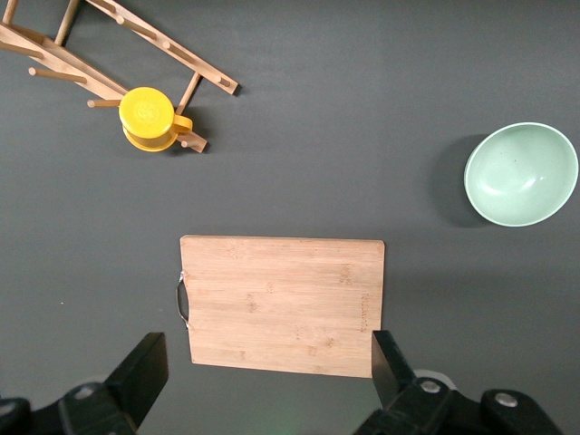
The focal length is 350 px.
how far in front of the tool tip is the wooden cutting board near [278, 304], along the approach about 40.9 cm
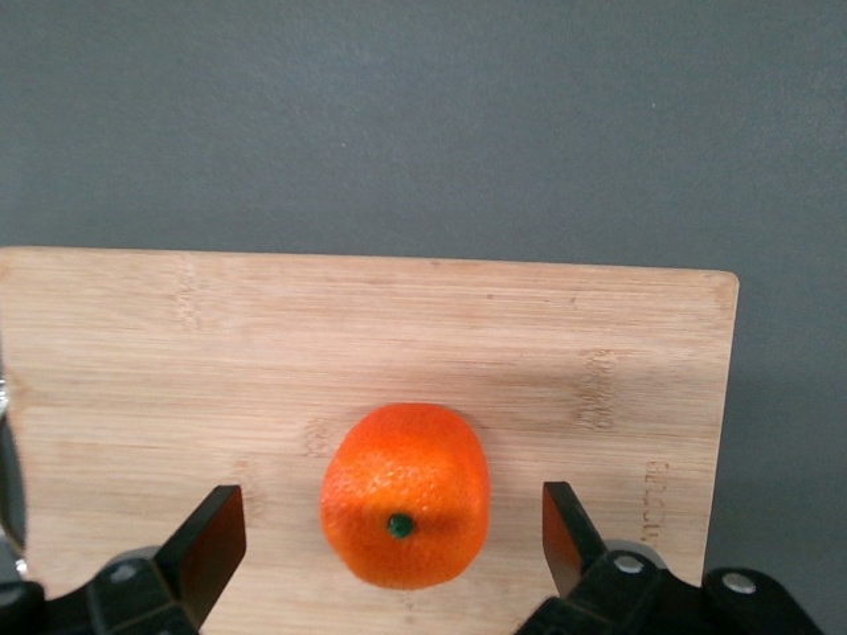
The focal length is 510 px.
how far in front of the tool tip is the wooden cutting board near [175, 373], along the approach about 7.4 cm
